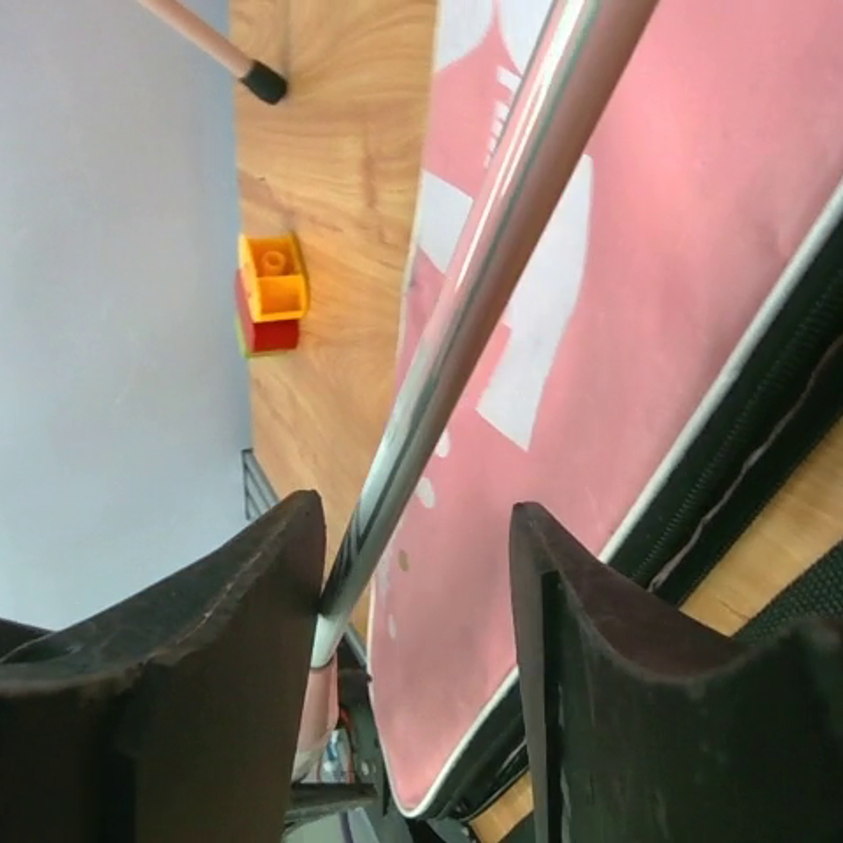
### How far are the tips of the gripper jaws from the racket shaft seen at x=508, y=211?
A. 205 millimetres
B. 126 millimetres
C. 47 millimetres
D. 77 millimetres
D.

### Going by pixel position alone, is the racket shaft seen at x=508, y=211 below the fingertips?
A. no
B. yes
A.

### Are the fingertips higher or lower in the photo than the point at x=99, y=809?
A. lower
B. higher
B.

